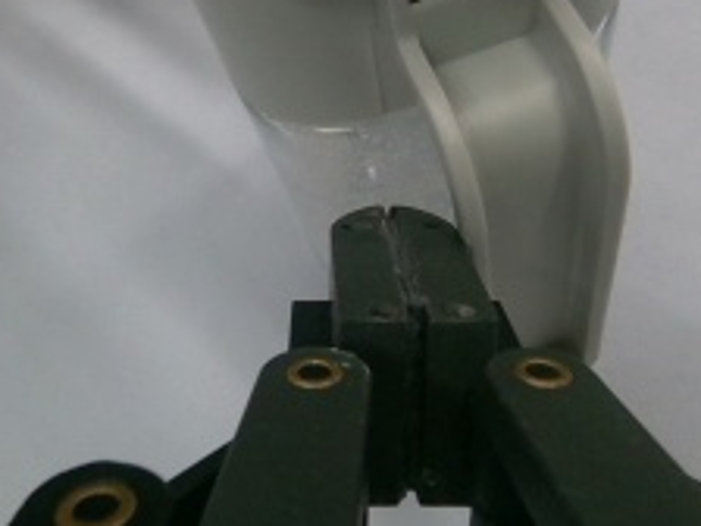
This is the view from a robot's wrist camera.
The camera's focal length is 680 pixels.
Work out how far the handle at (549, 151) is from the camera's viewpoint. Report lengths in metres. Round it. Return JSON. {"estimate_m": 0.09}
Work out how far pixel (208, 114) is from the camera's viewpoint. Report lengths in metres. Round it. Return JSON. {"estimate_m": 0.21}
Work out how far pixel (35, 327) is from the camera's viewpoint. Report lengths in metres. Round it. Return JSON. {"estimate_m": 0.19}
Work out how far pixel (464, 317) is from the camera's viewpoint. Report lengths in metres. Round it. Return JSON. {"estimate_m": 0.08}
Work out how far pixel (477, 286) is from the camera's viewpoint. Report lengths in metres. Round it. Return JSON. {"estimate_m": 0.08}
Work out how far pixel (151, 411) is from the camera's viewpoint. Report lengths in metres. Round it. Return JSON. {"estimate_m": 0.17}
